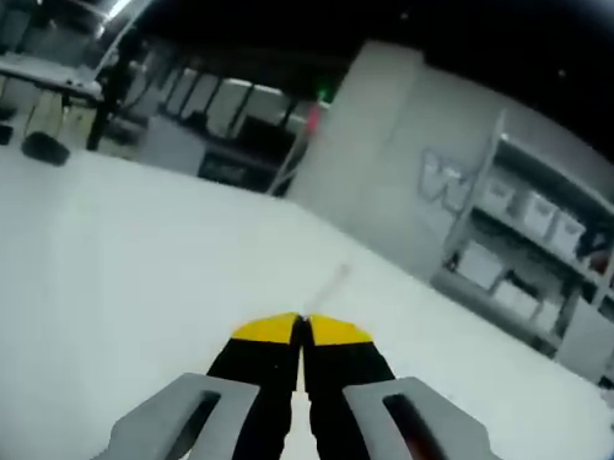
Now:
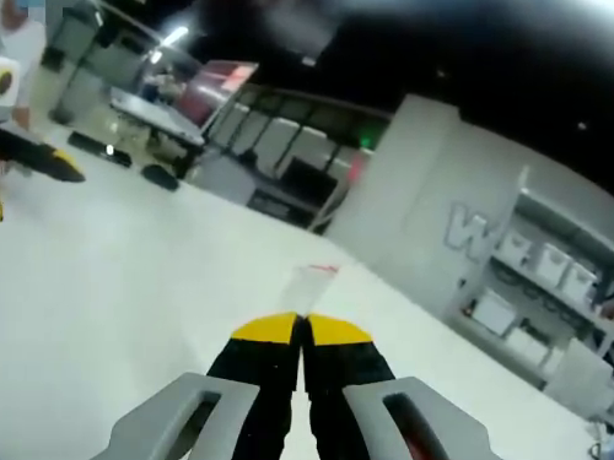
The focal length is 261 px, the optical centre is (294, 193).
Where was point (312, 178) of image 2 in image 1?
[269, 135]
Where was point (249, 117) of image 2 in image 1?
[199, 81]
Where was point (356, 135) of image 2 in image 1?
[313, 88]
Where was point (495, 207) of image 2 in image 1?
[470, 154]
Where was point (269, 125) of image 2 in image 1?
[220, 87]
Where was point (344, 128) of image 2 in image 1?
[299, 81]
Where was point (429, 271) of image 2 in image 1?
[404, 225]
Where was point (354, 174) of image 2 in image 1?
[313, 128]
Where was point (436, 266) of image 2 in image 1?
[411, 219]
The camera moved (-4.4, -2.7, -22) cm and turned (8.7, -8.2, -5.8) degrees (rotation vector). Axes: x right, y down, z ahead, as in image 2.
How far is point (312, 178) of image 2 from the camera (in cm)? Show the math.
Match in image 1: (269, 135)
Lens distortion: small
With the camera's turn undone = (269, 135) rotated by (-8.7, 8.2, 5.8) degrees = (310, 175)
Parallax in y = 175 − 178 = -3 px, too small to triangulate
Depth by eye ≈ 331.0 cm
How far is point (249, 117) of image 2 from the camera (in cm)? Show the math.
Match in image 1: (199, 81)
Lens distortion: too large to triangulate
Depth by eye ≈ 499.9 cm
